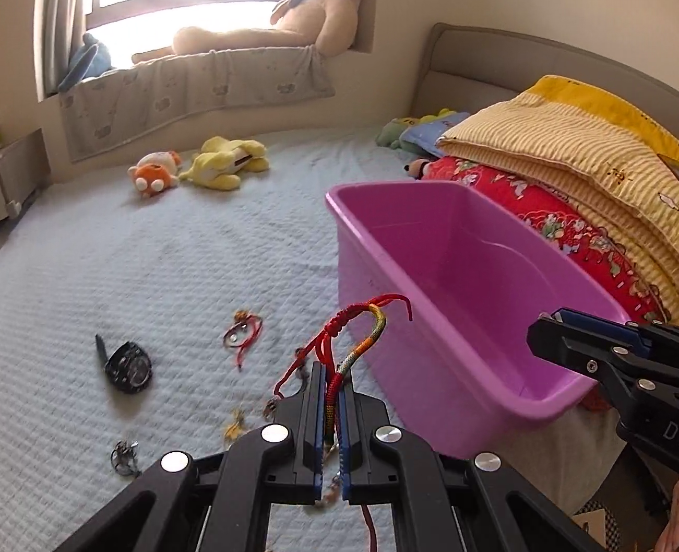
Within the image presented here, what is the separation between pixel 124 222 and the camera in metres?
0.666

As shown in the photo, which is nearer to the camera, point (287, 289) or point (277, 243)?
point (287, 289)

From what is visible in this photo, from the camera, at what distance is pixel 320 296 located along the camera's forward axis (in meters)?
0.517

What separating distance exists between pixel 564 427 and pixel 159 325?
0.625m

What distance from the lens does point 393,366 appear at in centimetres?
33.3

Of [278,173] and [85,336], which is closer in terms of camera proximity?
[85,336]

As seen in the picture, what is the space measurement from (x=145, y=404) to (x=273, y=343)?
0.197 meters

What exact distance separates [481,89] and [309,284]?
47.27 inches

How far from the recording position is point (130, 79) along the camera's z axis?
33.81 inches

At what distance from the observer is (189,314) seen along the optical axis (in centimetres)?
45.7

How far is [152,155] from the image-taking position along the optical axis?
0.805m

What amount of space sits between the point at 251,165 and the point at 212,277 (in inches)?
20.46

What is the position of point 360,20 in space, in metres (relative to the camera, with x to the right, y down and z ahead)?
(0.112, -1.254, 1.200)

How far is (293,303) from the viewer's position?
498mm

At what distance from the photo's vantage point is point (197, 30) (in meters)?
0.957

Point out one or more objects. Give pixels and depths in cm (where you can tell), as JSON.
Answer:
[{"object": "black watch", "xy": [128, 366], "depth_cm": 32.4}, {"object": "purple tub", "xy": [440, 359]}, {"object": "teddy bear", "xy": [310, 9]}, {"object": "red string bracelet", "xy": [243, 333]}]

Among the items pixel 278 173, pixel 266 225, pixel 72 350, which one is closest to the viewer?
pixel 72 350

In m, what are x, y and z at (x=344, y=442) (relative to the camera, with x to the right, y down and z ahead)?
(0.001, 0.045, 0.078)
